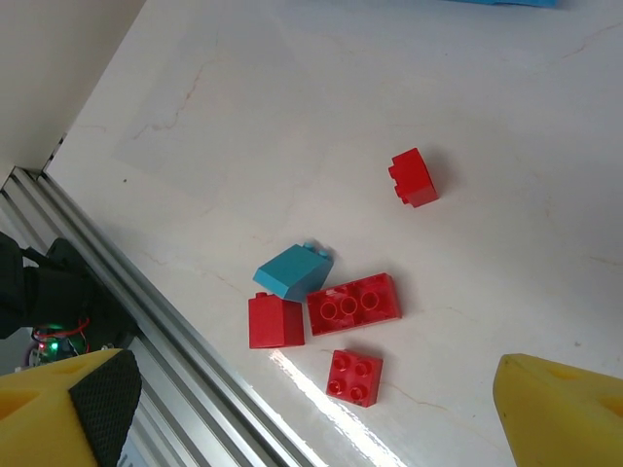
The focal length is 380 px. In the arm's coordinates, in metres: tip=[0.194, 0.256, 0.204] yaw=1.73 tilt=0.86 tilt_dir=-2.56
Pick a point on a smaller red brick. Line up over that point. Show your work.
Smaller red brick: pixel (275, 318)
Where the gripper would land: (436, 357)
Error right in the picture ≈ -0.110 m
Error up in the picture ≈ 0.028 m
Picture right, in the arm's axes = (cos(yaw), sin(yaw)) = (cos(1.73), sin(1.73)) = (-0.159, 0.987)
Picture up, in the arm's axes = (-sin(yaw), cos(yaw)) = (-0.987, -0.159)
Move = error right · picture right + error up · picture up = -0.110 · (-0.159, 0.987) + 0.028 · (-0.987, -0.159) = (-0.010, -0.113) m
Goal = tip + move = (0.194, 0.256) + (-0.010, -0.113) = (0.184, 0.143) m
Distance to move = √((-0.010)² + (-0.113)²) = 0.113 m
Lined up to begin with (within 0.02 m)? 0.113 ≥ 0.02, so no
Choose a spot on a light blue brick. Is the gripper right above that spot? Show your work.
Light blue brick: pixel (297, 272)
Where the gripper would land: (436, 357)
Error right in the picture ≈ -0.091 m
Error up in the picture ≈ 0.060 m
Picture right, in the arm's axes = (cos(yaw), sin(yaw)) = (cos(1.73), sin(1.73)) = (-0.159, 0.987)
Picture up, in the arm's axes = (-sin(yaw), cos(yaw)) = (-0.987, -0.159)
Move = error right · picture right + error up · picture up = -0.091 · (-0.159, 0.987) + 0.060 · (-0.987, -0.159) = (-0.045, -0.099) m
Goal = tip + move = (0.194, 0.256) + (-0.045, -0.099) = (0.149, 0.157) m
Distance to move = √((-0.045)² + (-0.099)²) = 0.109 m
Lined up (within 0.02 m)? 0.109 ≥ 0.02, so no
